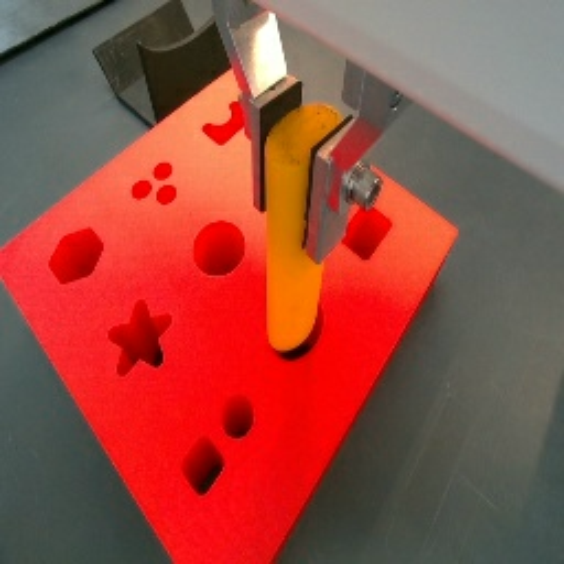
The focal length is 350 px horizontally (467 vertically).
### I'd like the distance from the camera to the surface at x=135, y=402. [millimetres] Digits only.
187

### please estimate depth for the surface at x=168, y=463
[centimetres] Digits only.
17.3

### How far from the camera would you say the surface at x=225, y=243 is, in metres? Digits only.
0.253

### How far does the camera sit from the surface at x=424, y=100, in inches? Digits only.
2.8

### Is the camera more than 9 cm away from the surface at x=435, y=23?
no

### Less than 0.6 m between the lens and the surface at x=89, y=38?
yes

